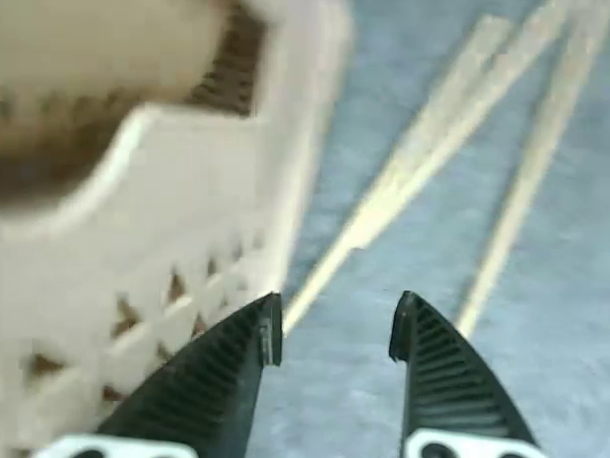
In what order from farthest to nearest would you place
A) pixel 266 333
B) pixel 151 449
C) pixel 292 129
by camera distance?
pixel 292 129 > pixel 266 333 > pixel 151 449

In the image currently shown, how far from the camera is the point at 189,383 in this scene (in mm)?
93

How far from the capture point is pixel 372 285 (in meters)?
0.20

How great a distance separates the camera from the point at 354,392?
20.6cm

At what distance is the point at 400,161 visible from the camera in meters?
0.18

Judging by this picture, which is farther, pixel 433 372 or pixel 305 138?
pixel 305 138

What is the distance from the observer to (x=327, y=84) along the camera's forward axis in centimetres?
17.8

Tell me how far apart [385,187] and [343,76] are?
1.90 inches

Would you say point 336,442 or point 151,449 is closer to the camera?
point 151,449

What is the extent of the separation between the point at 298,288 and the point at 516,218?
0.324 ft

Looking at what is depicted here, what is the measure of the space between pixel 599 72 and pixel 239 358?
18.1 centimetres

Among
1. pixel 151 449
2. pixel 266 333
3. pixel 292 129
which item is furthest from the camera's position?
pixel 292 129

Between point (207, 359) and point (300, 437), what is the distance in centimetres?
13.1

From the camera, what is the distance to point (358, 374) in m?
0.20

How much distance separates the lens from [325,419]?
20.9 cm

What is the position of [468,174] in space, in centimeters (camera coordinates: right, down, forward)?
(6.9, -2.3, 18.5)

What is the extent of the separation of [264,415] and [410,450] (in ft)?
0.48

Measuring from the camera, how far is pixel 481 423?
0.08 m

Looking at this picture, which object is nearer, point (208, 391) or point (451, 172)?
point (208, 391)

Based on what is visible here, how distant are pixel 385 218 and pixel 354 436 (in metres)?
0.11

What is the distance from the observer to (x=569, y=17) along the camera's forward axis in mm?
174

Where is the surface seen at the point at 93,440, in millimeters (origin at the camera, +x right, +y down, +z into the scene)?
(-36, 36, 77)

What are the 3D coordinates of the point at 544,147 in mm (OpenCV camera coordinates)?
(100, -34, 184)
